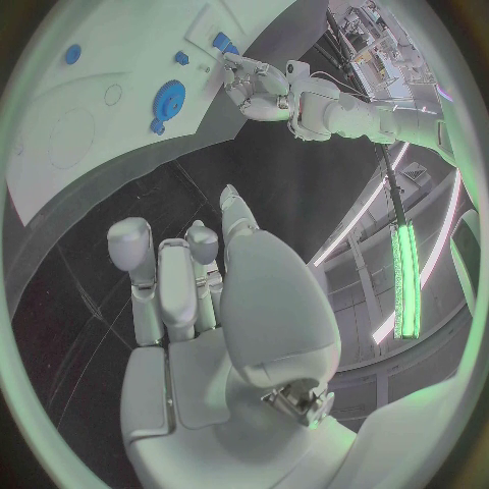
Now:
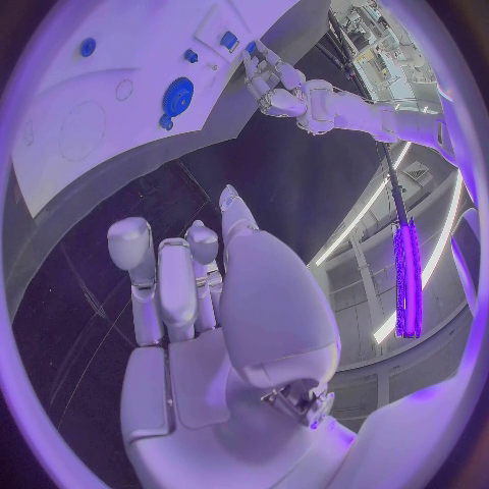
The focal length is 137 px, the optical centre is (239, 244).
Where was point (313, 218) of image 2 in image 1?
[311, 219]
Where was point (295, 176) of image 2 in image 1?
[293, 177]
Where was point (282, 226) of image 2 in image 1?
[280, 227]
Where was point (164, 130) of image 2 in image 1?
[156, 135]
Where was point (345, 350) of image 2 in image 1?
[344, 351]
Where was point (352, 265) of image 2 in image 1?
[351, 266]
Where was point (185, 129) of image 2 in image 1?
[178, 134]
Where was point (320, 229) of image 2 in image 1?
[318, 230]
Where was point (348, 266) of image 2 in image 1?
[347, 267]
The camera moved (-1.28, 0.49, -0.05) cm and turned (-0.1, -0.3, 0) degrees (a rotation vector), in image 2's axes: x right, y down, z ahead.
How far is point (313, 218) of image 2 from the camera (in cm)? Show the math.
Same point in image 1: (311, 219)
Lens distortion: too large to triangulate
Depth ≈ 113.6 cm
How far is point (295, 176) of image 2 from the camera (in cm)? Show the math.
Same point in image 1: (293, 177)
Lens distortion: too large to triangulate
Depth ≈ 99.1 cm
